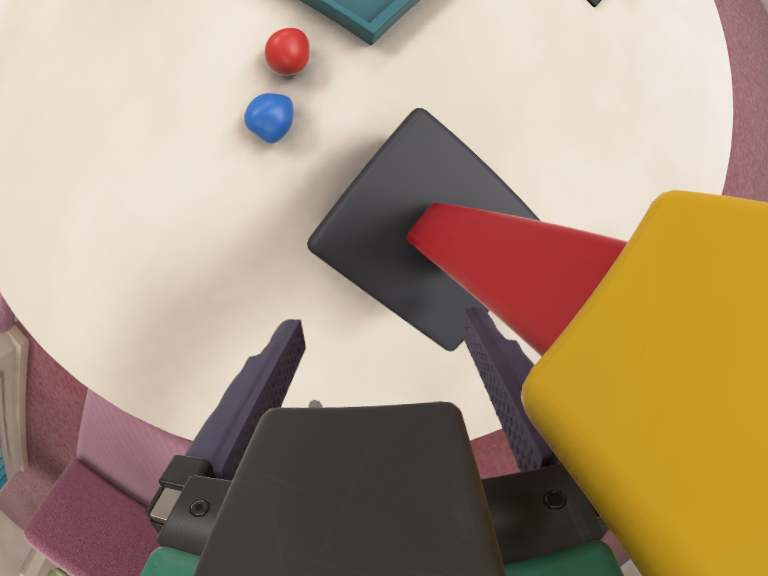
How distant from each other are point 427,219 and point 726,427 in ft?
0.528

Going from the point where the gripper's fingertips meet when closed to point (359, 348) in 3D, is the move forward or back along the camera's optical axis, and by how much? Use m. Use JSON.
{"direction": "forward", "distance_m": 0.170}

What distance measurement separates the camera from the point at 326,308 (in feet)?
1.055

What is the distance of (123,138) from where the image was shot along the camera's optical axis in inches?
9.68

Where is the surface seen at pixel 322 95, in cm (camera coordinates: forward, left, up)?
(26.5, 5.5, 17.3)

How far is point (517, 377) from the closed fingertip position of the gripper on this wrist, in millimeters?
80

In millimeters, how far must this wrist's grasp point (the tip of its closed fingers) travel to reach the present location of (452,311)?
60

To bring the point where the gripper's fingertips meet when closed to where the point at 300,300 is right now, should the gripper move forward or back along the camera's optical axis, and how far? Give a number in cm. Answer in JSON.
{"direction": "forward", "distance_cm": 14.9}

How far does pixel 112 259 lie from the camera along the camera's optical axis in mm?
279

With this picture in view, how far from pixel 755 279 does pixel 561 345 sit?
0.089 feet

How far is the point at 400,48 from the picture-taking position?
25.8 centimetres

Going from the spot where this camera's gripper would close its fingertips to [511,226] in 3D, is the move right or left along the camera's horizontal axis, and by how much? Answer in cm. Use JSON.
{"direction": "right", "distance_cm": 3.7}

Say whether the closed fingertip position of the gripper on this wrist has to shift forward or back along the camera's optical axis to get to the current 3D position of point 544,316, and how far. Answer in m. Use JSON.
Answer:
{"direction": "back", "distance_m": 0.109}

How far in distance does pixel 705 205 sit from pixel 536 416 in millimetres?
37

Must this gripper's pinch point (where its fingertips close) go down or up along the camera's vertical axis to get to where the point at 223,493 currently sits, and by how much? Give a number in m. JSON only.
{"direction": "down", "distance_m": 0.021}

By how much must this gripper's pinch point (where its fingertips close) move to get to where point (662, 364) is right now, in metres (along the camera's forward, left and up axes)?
(-0.142, -0.029, 0.013)

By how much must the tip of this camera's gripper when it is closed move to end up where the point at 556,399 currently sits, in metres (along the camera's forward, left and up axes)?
(-0.131, -0.022, 0.007)

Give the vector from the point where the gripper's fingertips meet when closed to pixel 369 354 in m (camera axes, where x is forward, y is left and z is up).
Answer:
(0.173, 0.014, -0.048)

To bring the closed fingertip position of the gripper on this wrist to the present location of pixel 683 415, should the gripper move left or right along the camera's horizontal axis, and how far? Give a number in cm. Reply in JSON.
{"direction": "right", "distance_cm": 2.8}

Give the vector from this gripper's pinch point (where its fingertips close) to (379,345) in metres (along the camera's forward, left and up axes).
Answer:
(0.172, 0.004, -0.038)
